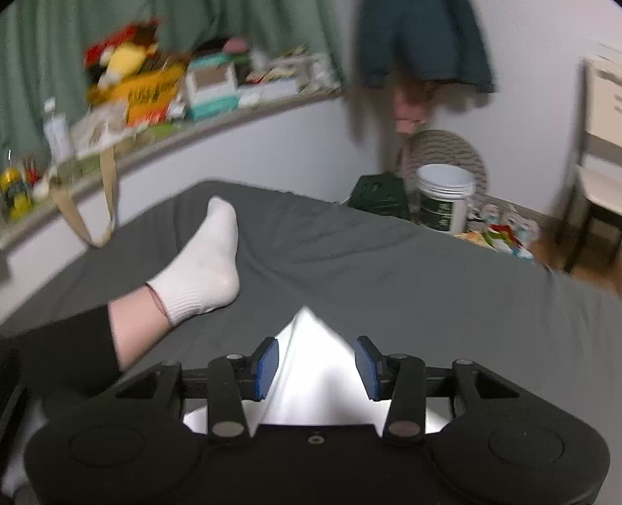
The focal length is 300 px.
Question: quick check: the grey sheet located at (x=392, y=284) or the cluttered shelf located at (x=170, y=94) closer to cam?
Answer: The grey sheet.

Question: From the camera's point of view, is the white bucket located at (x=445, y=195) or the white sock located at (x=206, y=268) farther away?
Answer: The white bucket.

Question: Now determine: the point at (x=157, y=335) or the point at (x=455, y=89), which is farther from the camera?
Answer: The point at (x=455, y=89).

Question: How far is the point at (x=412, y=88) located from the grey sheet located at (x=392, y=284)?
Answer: 101.3cm.

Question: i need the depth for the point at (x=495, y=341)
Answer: 26.4cm.

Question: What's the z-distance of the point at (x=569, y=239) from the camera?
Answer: 106.1cm.

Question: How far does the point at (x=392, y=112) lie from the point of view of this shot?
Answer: 132.6cm.

